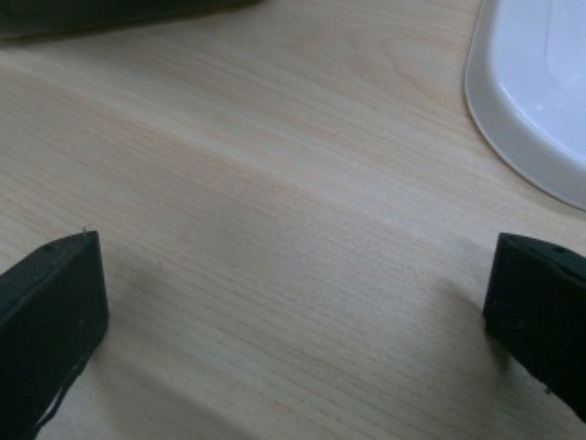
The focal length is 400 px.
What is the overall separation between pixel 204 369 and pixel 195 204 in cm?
4.4

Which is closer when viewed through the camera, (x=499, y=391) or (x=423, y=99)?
(x=499, y=391)

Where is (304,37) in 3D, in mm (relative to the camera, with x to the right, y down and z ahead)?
(4, -66, 144)

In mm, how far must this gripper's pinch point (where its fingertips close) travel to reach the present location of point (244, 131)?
38

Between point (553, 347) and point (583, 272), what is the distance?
0.014 metres

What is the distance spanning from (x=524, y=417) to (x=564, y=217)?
2.21 inches

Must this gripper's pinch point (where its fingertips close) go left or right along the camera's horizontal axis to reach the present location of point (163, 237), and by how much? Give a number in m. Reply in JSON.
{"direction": "left", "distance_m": 0.034}

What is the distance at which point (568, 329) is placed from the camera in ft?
0.233

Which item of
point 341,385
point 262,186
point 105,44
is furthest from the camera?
point 105,44

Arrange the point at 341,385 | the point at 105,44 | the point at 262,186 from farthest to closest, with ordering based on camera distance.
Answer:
the point at 105,44 → the point at 262,186 → the point at 341,385

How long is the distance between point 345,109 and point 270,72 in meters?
0.029

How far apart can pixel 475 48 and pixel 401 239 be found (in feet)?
0.256

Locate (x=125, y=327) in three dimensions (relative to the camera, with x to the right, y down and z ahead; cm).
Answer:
(-4.1, 2.6, 9.3)

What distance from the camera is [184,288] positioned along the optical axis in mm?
99

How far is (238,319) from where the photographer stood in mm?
96

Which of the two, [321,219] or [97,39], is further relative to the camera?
[97,39]

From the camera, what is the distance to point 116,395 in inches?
3.40

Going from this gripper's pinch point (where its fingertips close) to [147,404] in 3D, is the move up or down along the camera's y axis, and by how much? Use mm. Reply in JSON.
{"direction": "down", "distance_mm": 35}

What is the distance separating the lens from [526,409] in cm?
9.3

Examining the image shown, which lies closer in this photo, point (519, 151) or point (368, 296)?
point (368, 296)

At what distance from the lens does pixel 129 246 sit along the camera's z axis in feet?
0.336

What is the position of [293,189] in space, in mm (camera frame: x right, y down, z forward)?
(0, -9, 114)

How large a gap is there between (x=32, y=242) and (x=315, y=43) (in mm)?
112

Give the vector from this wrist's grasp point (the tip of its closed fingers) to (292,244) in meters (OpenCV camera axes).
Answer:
(0.000, 0.000, -0.006)

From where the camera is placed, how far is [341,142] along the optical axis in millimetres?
123

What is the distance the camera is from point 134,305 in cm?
9.6

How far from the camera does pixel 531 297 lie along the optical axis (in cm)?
7.7
